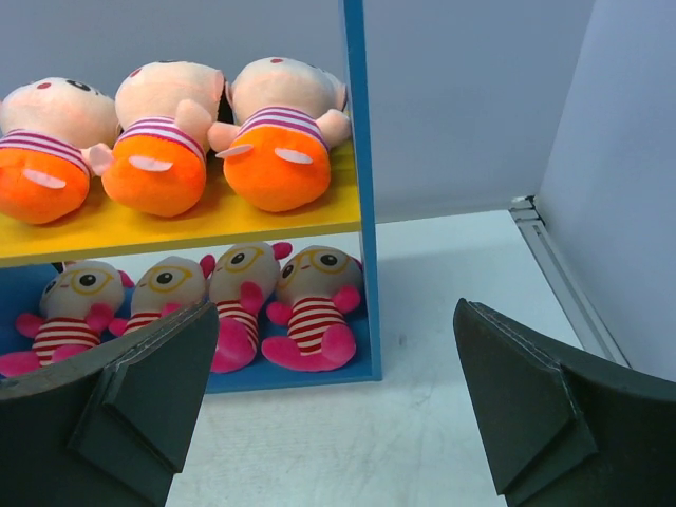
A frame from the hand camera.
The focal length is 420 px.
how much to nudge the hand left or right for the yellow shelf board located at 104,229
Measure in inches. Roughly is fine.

left: 8

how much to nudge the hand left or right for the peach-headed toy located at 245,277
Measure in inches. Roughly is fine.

left: 5

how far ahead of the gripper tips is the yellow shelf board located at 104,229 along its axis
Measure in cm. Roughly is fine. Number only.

17

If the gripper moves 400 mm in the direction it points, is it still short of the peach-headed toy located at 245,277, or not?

No.

